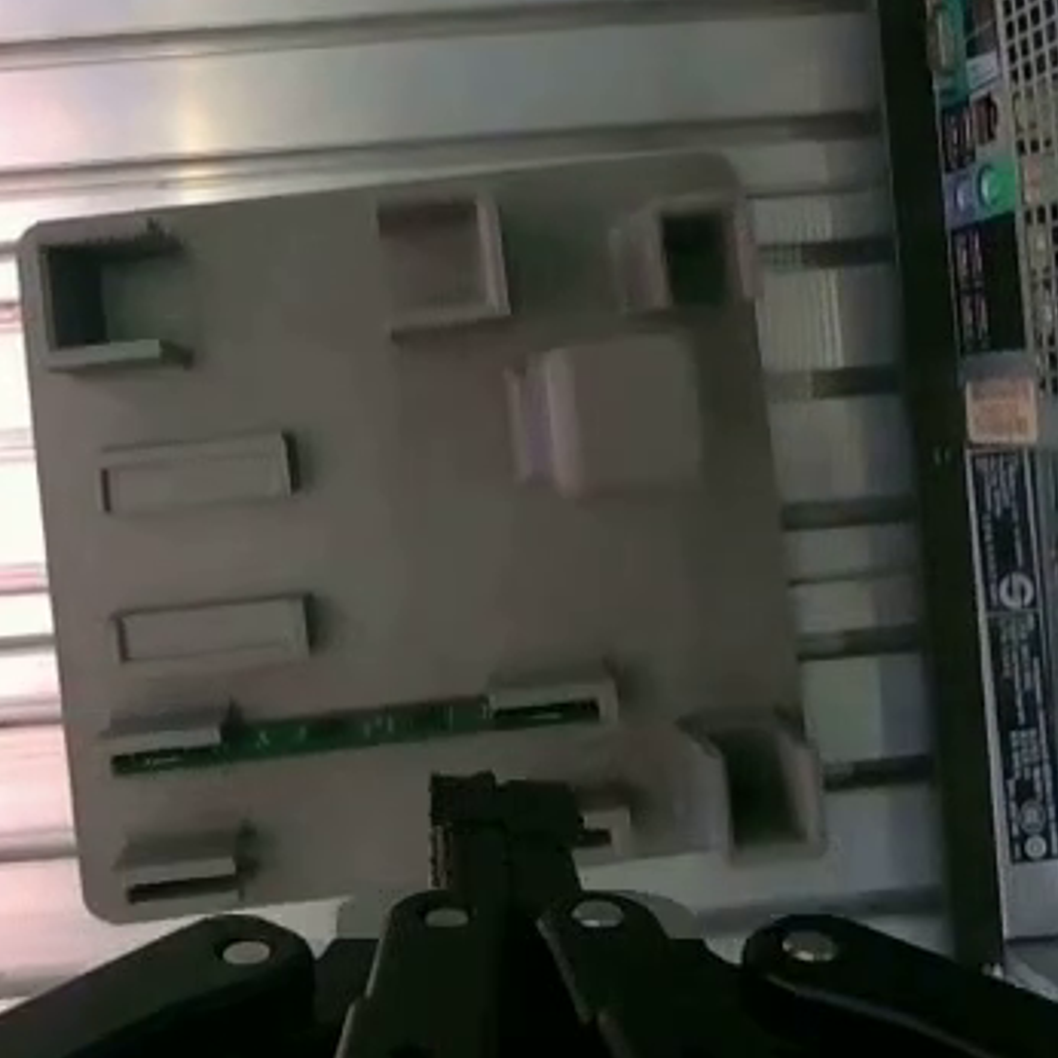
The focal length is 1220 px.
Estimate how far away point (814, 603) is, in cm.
36.5
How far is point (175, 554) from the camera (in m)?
0.35
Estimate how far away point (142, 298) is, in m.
0.36
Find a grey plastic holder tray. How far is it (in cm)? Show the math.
Position in the image: (411, 466)
Endpoints: (49, 577), (775, 498)
Size in the image = sqrt((775 - 49)^2 + (577 - 498)^2) = 730 px
Physical size: about 21.5 cm
Depth = focal length * physical size / size in the image = 1220 * 21.5 / 730 = 35.9 cm
